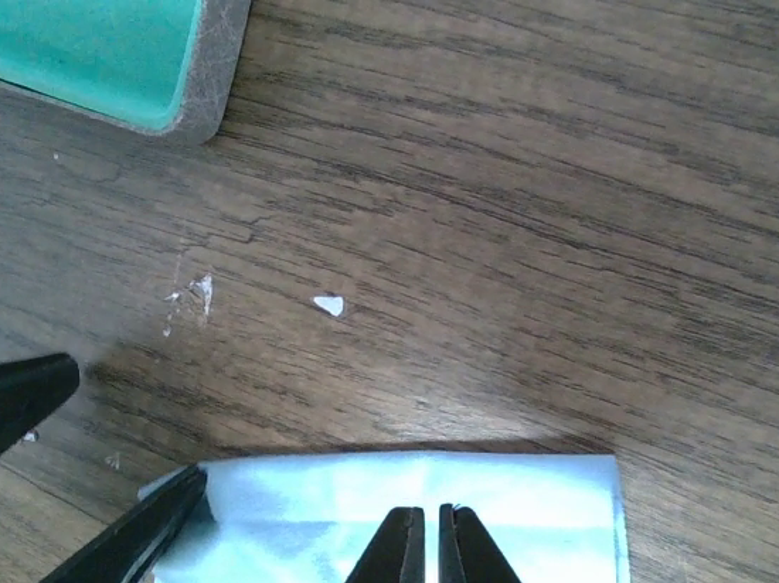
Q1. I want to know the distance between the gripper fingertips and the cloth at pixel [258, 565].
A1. approx 7.5 centimetres

